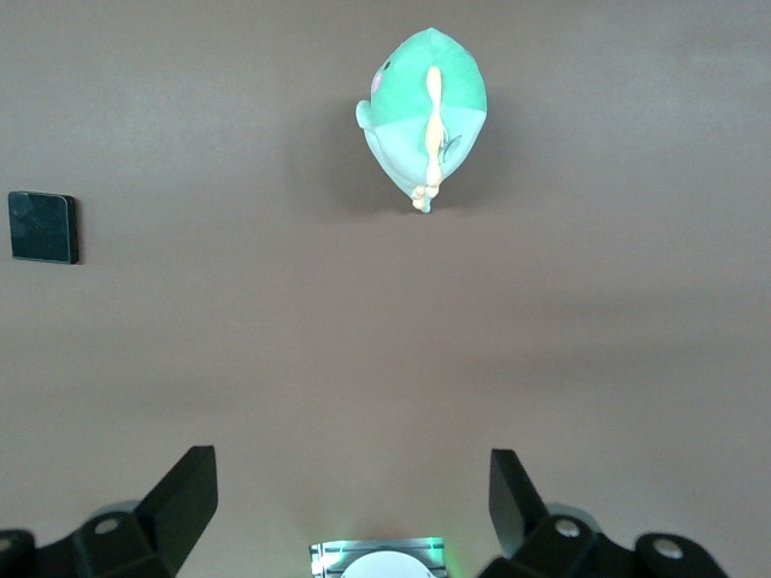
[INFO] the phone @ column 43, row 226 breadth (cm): 7.8
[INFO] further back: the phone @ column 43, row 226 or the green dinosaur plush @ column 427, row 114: phone
